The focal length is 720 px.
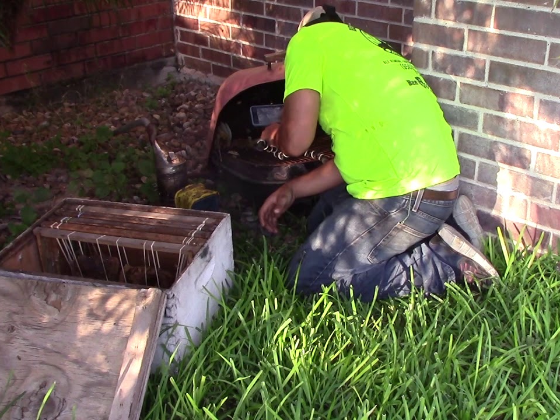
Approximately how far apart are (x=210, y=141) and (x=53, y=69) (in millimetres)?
1885

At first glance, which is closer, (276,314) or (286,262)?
(276,314)

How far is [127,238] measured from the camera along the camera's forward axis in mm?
2680

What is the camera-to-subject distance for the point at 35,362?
2.26 metres

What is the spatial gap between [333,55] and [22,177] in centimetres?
202

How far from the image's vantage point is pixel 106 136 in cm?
431

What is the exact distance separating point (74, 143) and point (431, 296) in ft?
8.35

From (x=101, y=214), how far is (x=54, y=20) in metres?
2.59

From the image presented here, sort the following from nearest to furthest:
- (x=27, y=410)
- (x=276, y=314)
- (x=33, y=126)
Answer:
(x=27, y=410)
(x=276, y=314)
(x=33, y=126)

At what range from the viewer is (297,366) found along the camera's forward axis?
7.71 ft

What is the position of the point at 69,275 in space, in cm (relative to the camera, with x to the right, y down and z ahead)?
(-85, 26, 293)

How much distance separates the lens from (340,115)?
2.90m

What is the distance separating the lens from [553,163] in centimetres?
286

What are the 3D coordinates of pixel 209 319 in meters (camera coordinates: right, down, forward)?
(-0.26, 0.41, 2.66)

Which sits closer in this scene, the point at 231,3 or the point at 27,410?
the point at 27,410

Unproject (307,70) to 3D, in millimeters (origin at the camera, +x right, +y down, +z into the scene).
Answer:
(107, -549, 2845)

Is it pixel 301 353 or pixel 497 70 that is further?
pixel 497 70

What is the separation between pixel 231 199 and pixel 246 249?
52 cm

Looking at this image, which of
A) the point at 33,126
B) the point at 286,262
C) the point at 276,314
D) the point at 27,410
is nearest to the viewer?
the point at 27,410

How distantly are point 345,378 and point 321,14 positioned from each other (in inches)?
63.4

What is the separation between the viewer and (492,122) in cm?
299

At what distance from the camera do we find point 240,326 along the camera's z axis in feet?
8.56

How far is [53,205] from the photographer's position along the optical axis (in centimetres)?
370
